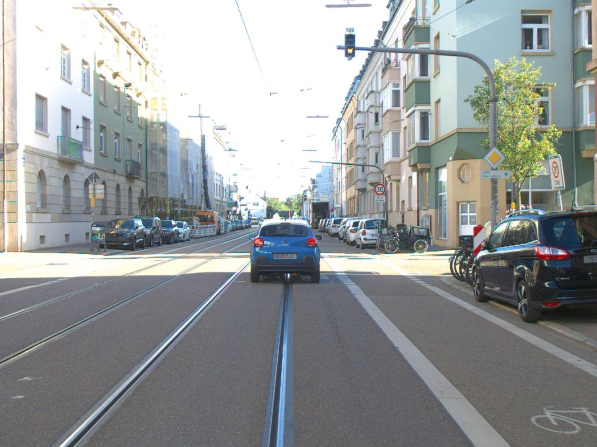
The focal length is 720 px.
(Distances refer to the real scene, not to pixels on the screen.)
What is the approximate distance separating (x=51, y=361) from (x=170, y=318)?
358cm

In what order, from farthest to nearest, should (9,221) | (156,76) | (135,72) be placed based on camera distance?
(156,76)
(135,72)
(9,221)

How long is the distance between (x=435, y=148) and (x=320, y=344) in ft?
100

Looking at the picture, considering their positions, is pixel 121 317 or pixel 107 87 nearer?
pixel 121 317

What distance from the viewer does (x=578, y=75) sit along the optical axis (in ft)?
106

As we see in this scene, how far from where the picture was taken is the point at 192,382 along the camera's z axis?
22.6 ft

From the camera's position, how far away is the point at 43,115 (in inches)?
1439

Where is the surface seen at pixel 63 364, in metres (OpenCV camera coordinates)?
(-2.51, 1.45, 7.75)

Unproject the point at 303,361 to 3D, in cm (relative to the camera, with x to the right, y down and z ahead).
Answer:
(6, 144, 786)

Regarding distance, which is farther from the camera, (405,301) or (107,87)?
(107,87)

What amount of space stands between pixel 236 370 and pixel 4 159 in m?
28.6

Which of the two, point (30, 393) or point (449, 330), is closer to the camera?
point (30, 393)

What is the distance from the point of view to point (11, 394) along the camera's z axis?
6.46m

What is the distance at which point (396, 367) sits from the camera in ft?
24.5

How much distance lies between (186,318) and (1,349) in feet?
10.4

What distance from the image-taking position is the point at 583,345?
30.2ft

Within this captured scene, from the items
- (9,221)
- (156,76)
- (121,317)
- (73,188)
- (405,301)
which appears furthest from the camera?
(156,76)

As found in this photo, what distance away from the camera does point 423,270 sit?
70.8 ft

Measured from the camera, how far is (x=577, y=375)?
24.0ft

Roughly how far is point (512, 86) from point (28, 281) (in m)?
20.3

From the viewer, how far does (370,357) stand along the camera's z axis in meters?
8.12

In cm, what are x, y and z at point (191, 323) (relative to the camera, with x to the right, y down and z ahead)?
(-160, 144, 1085)

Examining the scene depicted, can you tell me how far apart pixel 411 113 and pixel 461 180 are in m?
8.02
